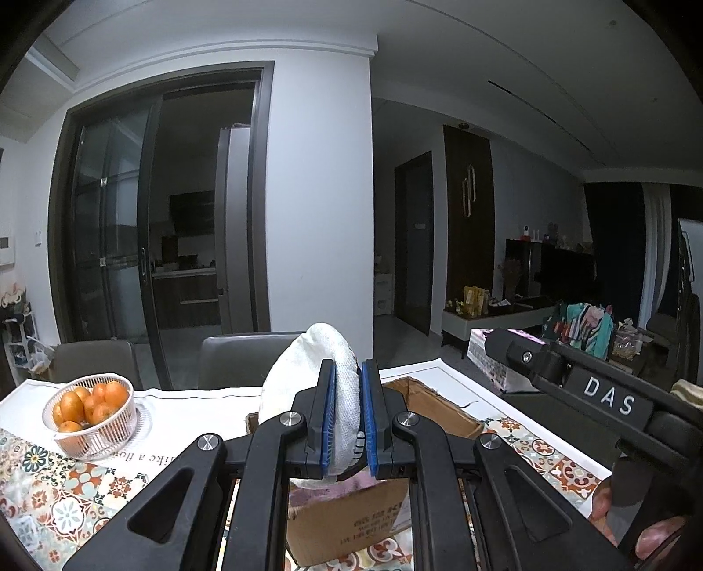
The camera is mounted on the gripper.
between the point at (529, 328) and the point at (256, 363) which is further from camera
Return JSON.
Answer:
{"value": "point at (529, 328)"}
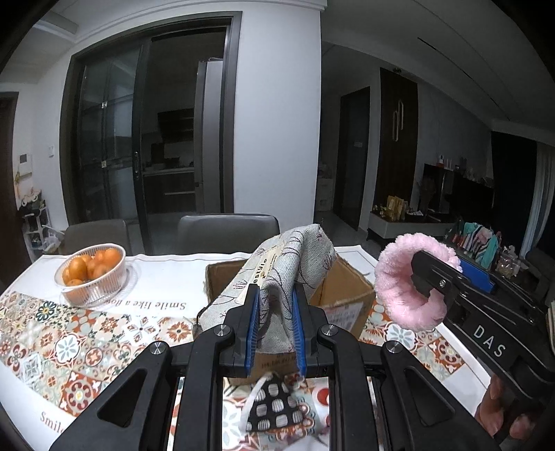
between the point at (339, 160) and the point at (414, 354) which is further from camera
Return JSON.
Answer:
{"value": "point at (339, 160)"}
